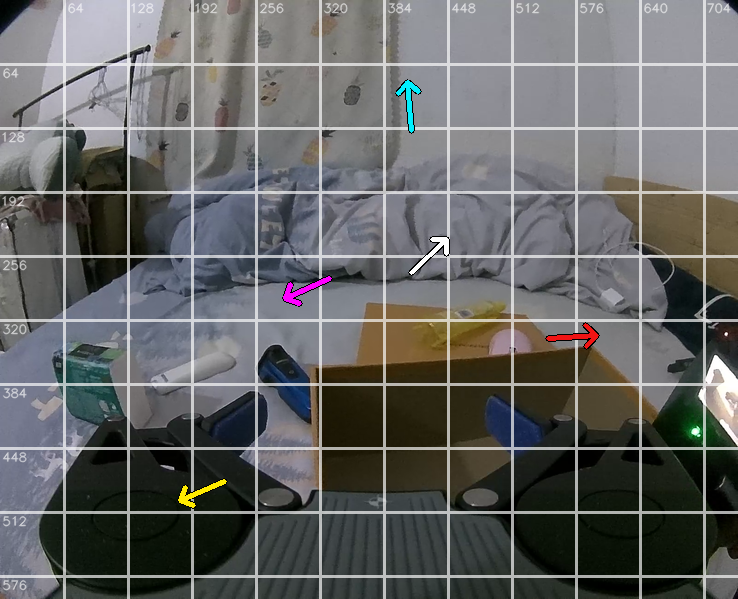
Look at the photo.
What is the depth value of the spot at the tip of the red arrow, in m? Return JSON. {"value_m": 0.620}
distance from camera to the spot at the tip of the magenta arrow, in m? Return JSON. {"value_m": 0.708}
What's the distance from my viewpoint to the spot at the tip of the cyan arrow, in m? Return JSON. {"value_m": 1.124}
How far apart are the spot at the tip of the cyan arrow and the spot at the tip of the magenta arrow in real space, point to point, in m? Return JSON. {"value_m": 1.010}
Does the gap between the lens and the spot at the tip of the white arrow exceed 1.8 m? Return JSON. {"value": false}
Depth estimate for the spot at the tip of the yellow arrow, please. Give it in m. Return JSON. {"value_m": 0.052}
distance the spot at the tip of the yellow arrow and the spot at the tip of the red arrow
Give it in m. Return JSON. {"value_m": 0.750}
